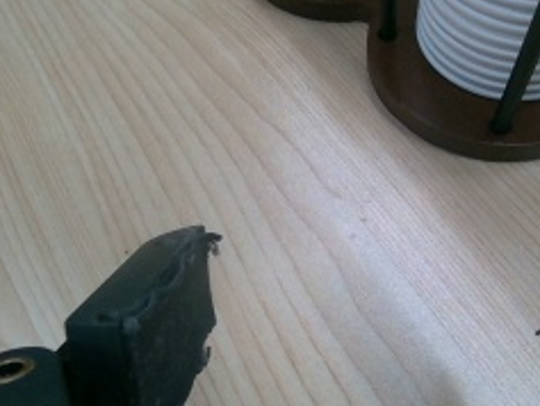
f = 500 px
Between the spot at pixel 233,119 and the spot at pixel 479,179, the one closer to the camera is the spot at pixel 479,179.
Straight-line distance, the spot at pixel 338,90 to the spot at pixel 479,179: 7.1 centimetres.
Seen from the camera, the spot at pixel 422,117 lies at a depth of 18.5 centimetres.
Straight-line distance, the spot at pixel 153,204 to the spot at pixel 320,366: 9.0 centimetres.
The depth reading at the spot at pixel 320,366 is 15.6 centimetres.
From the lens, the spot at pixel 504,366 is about 14.5 centimetres away.
